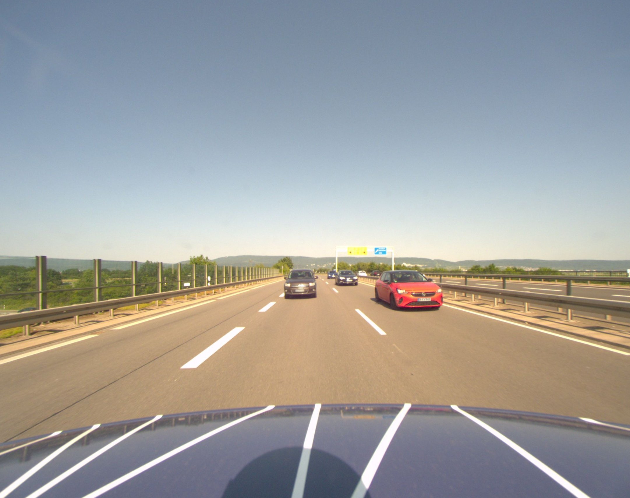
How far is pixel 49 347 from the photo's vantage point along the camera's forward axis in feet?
20.0

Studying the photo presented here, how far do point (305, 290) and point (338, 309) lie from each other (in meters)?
3.52

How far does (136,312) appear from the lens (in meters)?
10.4

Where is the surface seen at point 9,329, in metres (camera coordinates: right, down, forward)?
(-6.74, 1.78, 5.81)

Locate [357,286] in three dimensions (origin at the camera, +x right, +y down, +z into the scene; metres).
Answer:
(3.99, 3.50, 24.39)

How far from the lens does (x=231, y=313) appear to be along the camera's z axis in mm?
10642

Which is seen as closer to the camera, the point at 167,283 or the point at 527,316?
the point at 527,316

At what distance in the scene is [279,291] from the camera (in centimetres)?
2053

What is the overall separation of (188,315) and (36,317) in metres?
4.58

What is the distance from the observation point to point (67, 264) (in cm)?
880

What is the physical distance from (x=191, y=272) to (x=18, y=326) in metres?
11.5

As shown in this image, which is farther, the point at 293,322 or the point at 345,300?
the point at 345,300

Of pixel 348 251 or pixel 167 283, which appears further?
pixel 348 251

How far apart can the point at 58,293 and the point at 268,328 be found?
22.8 ft

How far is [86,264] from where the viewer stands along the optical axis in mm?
9532

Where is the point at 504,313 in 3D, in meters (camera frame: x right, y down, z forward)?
(6.14, 2.10, 8.32)

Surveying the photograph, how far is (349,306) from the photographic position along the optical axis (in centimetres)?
1146

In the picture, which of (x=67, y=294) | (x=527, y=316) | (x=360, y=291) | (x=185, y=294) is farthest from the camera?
(x=360, y=291)

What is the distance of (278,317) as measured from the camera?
9373mm

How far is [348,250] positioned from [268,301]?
5762 centimetres

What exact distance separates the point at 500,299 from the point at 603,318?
316 centimetres

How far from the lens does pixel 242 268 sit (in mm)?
29738

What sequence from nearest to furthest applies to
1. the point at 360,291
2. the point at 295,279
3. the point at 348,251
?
1. the point at 295,279
2. the point at 360,291
3. the point at 348,251
